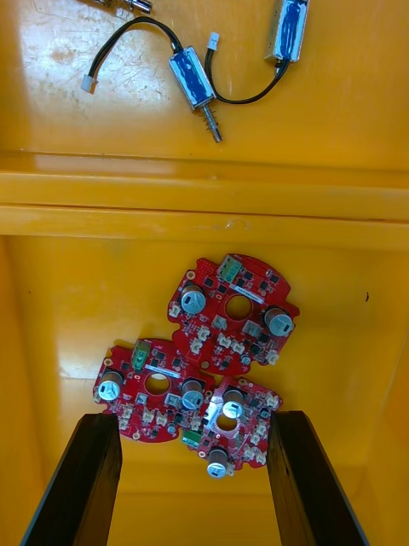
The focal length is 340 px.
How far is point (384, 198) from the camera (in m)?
0.16
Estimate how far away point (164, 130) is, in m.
0.21
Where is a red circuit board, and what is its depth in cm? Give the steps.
Pixel: (212, 339)
Edges: (202, 369), (260, 261)
Apparent size = √((260 - 202)² + (369 - 261)²) = 123 px
Real size ≈ 9.1 cm
Depth = focal length × real size / apparent size = 340 × 9.1 / 123 = 25.2 cm
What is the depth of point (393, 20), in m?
0.19
